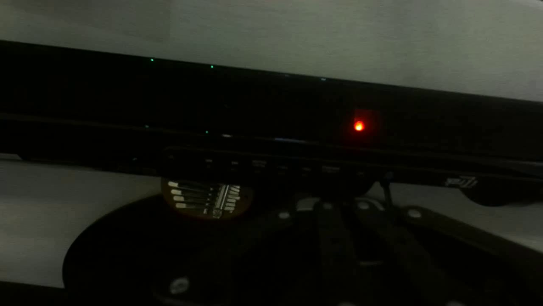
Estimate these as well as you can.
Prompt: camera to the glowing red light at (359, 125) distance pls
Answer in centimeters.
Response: 16.8cm, roughly.

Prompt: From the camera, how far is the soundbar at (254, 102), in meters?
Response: Looks like 0.168m.

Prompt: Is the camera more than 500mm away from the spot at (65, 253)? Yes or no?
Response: no

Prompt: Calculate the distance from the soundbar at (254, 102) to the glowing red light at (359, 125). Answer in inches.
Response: That's roughly 2.3in.

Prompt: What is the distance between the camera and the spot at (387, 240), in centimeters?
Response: It's about 9.7cm away.

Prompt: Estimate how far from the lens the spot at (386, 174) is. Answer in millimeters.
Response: Approximately 161mm.

